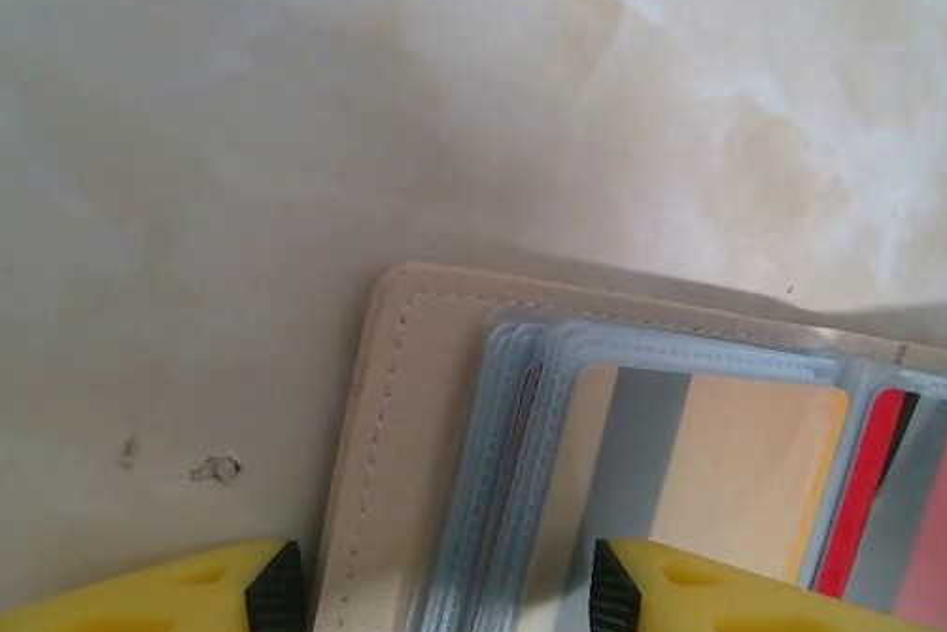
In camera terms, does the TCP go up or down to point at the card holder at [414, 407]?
up
